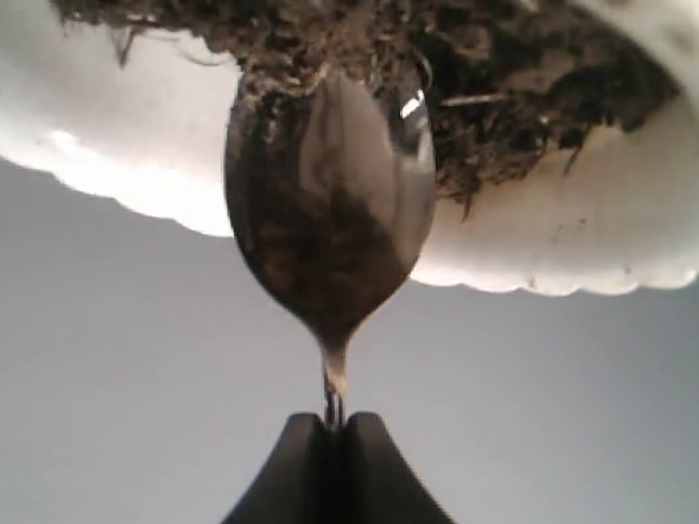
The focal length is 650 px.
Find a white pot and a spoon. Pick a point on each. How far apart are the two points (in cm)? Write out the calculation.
White pot: pixel (84, 103), depth ~ 13.1 cm
Spoon: pixel (330, 166), depth ~ 10.6 cm
Offset in the image plane ~ 5.2 cm
Depth offset = 13.1 - 10.6 = 2.5 cm
Total distance = sqrt(offset in the image plane**2 + depth offset**2) = sqrt(5.2**2 + 2.5**2) = 5.8 cm
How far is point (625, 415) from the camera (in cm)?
66.6
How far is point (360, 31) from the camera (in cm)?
10.3
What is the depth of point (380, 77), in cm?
10.5
